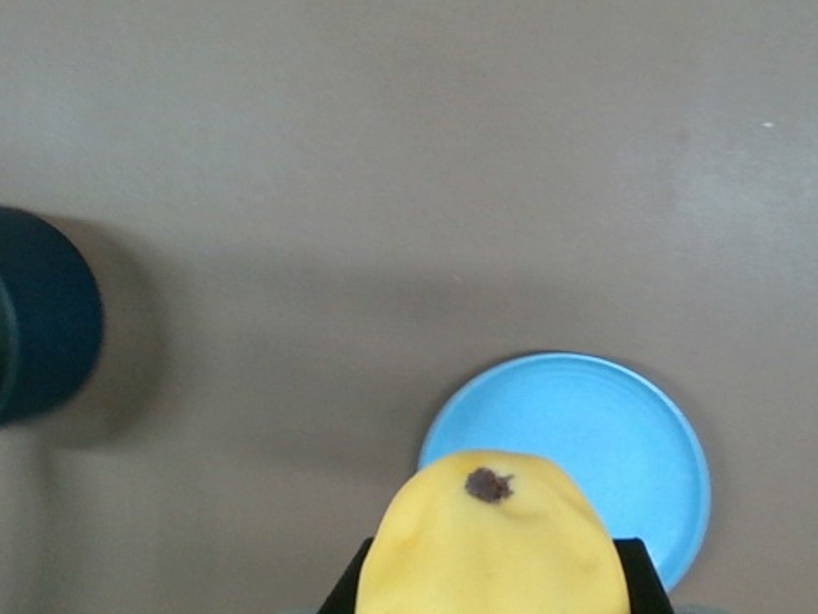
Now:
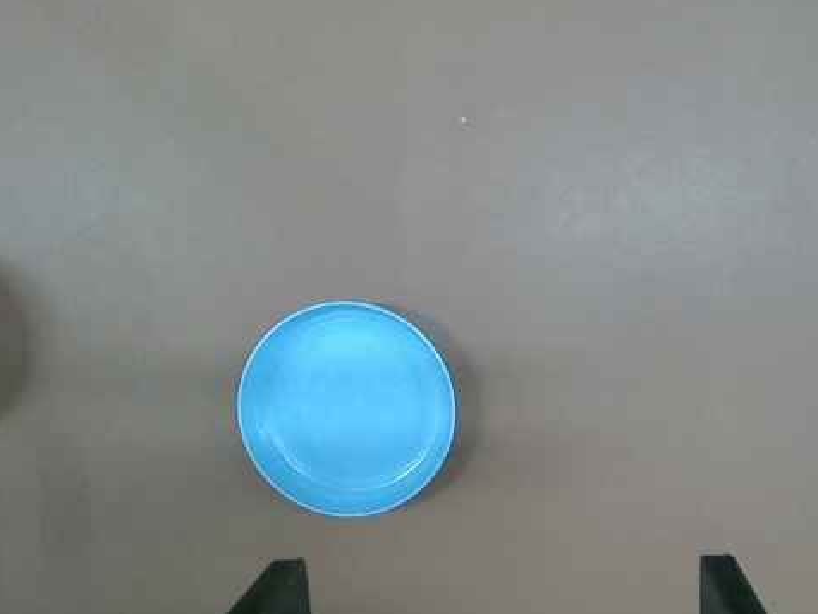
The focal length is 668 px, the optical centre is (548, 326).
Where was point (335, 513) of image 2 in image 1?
out of view
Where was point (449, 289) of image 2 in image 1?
[711, 350]
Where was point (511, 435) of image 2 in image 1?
[760, 547]
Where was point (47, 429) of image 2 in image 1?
[175, 454]
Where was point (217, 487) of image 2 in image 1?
hidden
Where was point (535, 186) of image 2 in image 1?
out of view
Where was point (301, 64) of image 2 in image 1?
[557, 24]
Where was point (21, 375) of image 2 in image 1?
[151, 385]
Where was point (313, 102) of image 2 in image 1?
[566, 77]
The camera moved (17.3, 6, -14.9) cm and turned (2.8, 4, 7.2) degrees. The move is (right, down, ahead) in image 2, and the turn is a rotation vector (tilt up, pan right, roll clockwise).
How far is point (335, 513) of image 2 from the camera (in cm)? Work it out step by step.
Same point in image 1: out of view, so can't triangulate
Depth by eye ≈ 60.4 cm
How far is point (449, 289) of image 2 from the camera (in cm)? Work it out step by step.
Same point in image 1: (711, 350)
Lens distortion: small
With the camera's turn undone = (711, 350) rotated by (-2.8, -4, -7.2) degrees = (666, 365)
Disparity in x = 666 - 449 = 217 px
Pixels from centre = 666 - 548 = 118 px
Depth = (focal length * move right - pixels from centre * move ahead) / disparity = (668 * 17.3 - 118 * (-14.9)) / 217 = (11556.4 - (-1758.2)) / 217 = 13314.6 / 217 = 61.4 cm
